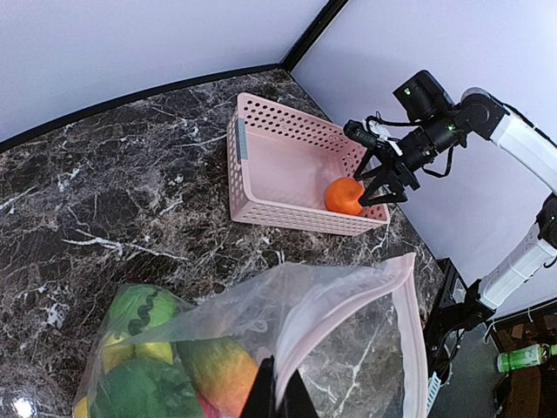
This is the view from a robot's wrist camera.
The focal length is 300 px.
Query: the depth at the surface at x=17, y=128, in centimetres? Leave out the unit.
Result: 32.4
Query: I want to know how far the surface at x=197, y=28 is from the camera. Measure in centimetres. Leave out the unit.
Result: 44.9
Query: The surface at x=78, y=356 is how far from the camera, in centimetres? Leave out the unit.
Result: 26.2
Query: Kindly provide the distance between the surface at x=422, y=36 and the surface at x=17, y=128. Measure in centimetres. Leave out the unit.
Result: 81.1
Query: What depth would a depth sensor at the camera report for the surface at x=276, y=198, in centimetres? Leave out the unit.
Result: 51.2
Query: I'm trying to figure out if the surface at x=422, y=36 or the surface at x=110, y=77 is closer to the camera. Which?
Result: surface at x=110, y=77
